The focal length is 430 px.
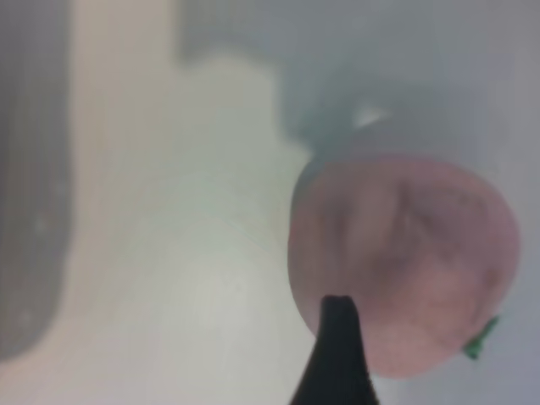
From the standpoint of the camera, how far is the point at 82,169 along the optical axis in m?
0.202

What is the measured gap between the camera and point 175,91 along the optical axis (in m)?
0.195

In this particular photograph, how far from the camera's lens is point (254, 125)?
198mm

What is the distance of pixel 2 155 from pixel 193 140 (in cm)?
8.7

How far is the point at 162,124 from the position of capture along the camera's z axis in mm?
198

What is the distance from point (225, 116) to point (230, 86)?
0.013 m

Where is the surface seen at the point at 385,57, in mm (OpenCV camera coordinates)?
(51, -65, 192)

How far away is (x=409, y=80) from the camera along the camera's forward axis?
0.194 metres

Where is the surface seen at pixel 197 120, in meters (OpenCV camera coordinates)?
(-0.033, -0.037, 0.197)

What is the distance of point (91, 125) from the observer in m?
0.198

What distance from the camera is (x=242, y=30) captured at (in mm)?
190

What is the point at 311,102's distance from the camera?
196 mm

